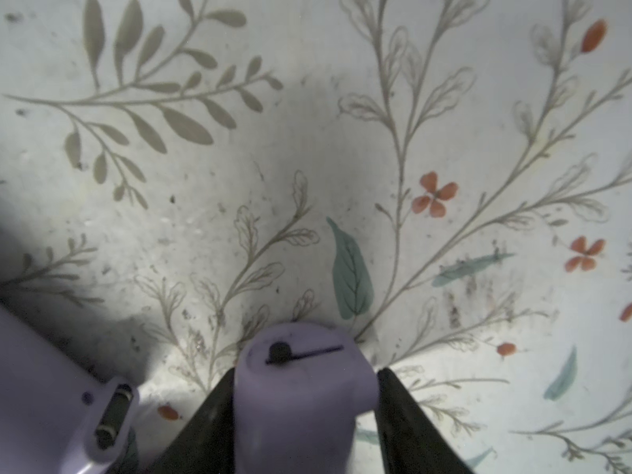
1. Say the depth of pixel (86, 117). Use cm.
7 centimeters
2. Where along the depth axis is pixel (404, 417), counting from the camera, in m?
0.07 meters
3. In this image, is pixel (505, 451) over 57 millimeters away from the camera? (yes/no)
Yes
